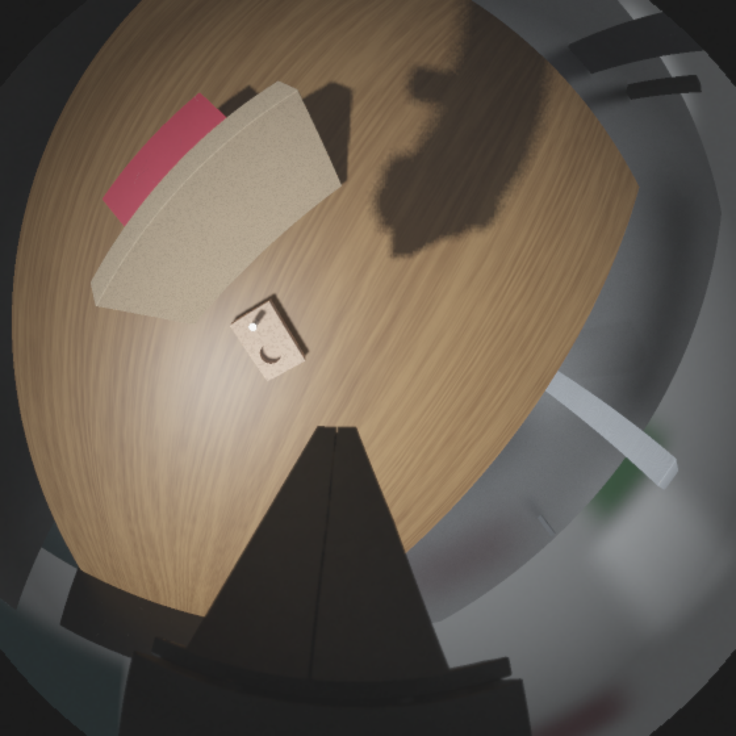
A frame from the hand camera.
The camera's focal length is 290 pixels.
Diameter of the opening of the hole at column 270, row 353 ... 1.9 centimetres
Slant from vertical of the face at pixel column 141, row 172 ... 90 degrees
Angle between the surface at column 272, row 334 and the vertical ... 90 degrees
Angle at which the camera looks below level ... 63 degrees
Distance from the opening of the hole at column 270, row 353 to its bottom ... 0.6 centimetres
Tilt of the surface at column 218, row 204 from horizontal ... 57 degrees
